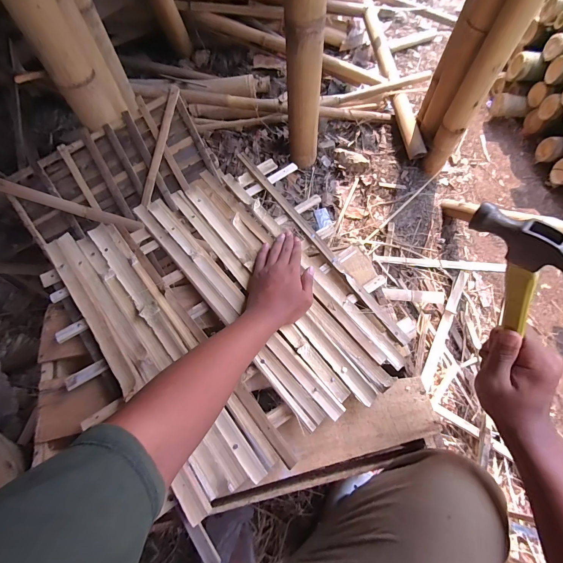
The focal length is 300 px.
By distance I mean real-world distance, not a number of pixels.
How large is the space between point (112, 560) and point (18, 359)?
825 mm

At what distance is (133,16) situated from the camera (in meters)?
1.160

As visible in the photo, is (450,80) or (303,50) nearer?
(303,50)

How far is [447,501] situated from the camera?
331mm

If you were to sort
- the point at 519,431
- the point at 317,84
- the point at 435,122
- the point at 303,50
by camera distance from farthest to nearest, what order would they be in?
1. the point at 435,122
2. the point at 317,84
3. the point at 303,50
4. the point at 519,431

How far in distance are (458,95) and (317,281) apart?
30.86 inches

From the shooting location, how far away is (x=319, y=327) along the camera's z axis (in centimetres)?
49.3

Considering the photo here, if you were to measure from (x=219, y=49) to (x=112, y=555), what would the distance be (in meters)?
1.654

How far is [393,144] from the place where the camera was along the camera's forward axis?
3.773ft

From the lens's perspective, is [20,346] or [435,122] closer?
[20,346]

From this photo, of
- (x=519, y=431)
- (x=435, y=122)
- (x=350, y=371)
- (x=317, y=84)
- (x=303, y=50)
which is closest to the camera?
(x=519, y=431)

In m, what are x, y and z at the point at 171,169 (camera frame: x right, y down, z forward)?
(-0.287, -0.293, 0.793)

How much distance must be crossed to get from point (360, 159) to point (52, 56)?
0.891 m

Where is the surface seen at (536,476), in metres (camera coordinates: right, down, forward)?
(0.257, 0.197, 0.305)

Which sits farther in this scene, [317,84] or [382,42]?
[382,42]

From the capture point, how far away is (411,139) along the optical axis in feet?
3.456

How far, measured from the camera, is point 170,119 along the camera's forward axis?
30.32 inches

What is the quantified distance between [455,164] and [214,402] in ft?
4.171

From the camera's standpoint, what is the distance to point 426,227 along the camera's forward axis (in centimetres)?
103.1

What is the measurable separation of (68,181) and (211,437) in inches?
29.25

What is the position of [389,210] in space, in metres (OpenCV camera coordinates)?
(0.370, -0.244, 1.035)

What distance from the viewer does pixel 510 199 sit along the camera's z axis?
1127 mm

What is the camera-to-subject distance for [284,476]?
0.429m
